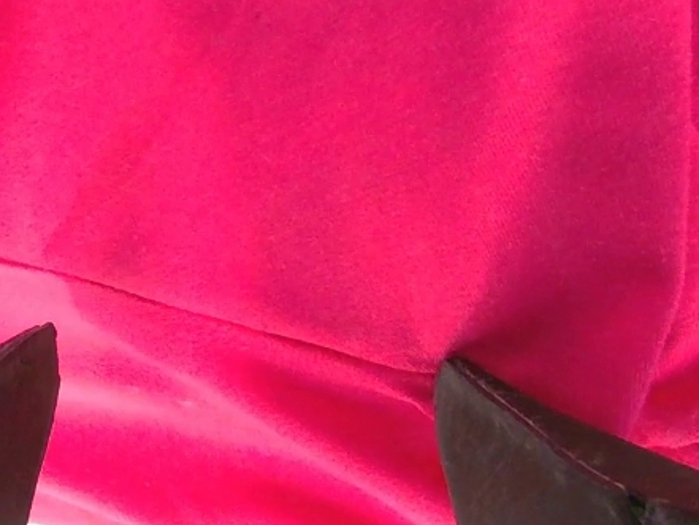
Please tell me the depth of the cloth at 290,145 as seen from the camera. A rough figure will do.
~5 inches

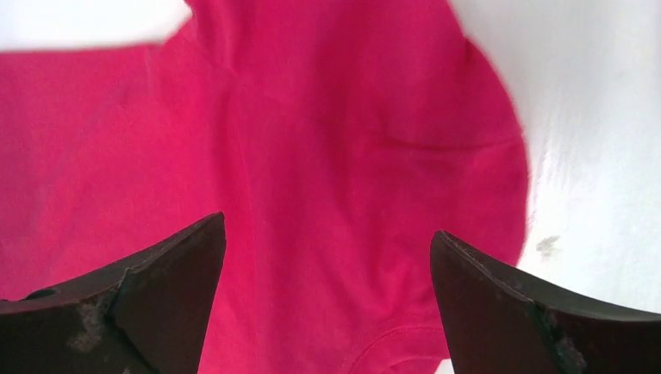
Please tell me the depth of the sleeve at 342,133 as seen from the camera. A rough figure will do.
~9 inches

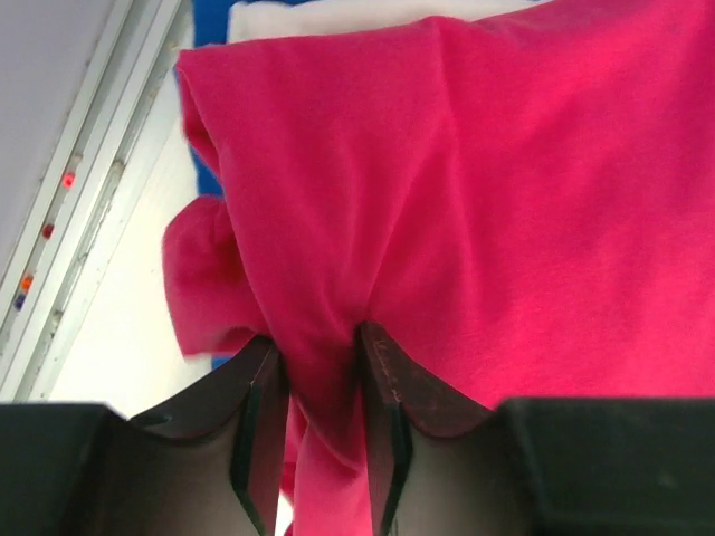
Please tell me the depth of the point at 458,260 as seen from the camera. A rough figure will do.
~6 inches

